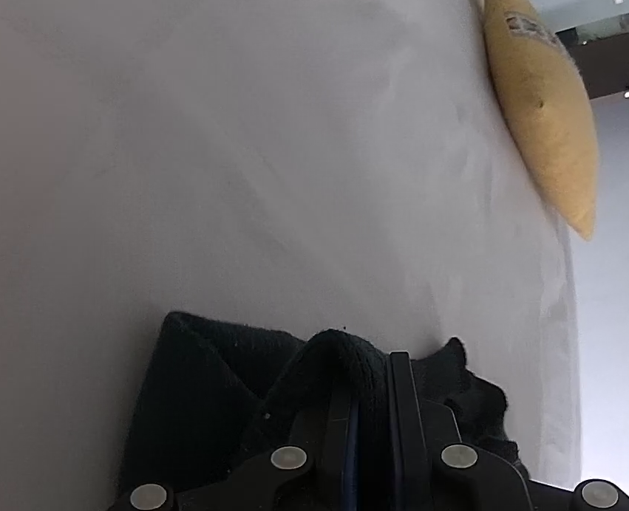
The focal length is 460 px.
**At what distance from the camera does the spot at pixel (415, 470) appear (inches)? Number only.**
3.1

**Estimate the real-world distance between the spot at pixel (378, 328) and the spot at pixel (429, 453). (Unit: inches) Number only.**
7.1

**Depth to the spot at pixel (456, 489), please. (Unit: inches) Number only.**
2.8

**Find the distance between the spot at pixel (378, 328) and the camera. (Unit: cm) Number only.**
26.2

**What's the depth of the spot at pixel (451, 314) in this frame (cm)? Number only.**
35.0

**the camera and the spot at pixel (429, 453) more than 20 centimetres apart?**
No.

